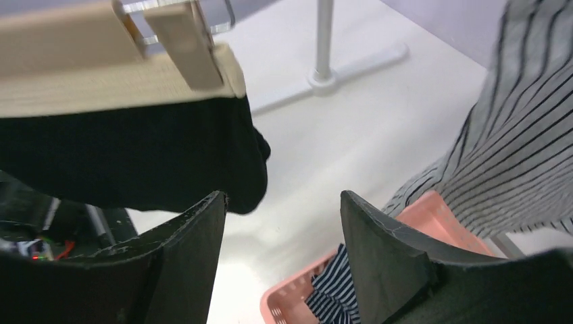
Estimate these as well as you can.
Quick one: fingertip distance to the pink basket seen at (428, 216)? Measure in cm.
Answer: Estimated at 37.3 cm.
